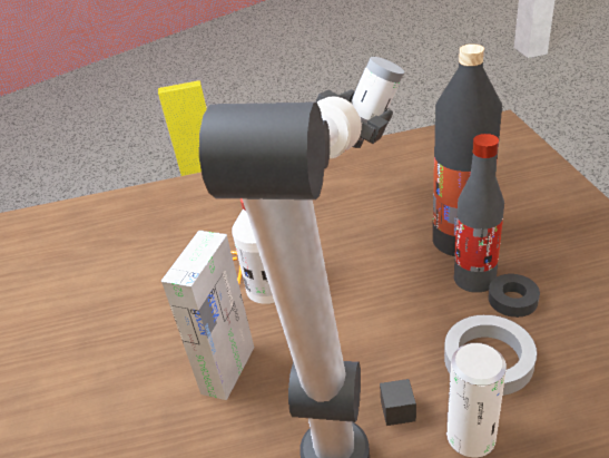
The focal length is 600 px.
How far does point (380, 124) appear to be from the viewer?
839 mm

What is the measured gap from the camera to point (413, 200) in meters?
1.048

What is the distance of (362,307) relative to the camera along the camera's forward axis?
0.859 metres

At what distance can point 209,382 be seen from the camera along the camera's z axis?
74.5 cm

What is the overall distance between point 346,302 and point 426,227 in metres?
0.210

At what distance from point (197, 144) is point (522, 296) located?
1.774m

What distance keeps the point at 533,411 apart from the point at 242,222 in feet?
1.422

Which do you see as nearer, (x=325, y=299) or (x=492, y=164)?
(x=325, y=299)

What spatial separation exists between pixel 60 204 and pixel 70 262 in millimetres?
194

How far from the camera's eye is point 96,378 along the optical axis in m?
0.811

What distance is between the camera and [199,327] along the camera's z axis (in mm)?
679

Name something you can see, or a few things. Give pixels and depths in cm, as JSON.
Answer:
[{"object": "bottle", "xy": [479, 220], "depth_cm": 77.7}, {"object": "can", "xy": [474, 399], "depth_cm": 59.3}, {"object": "cube", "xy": [398, 402], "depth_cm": 68.5}]

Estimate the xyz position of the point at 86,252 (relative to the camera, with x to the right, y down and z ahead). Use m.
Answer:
(-0.371, 0.040, 1.034)

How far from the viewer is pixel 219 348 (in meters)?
0.721

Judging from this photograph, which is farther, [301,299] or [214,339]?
[214,339]

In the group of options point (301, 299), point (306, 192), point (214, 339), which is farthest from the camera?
point (214, 339)

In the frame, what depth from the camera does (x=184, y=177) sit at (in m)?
1.191

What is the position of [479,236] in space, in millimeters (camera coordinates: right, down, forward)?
(231, 10, 793)
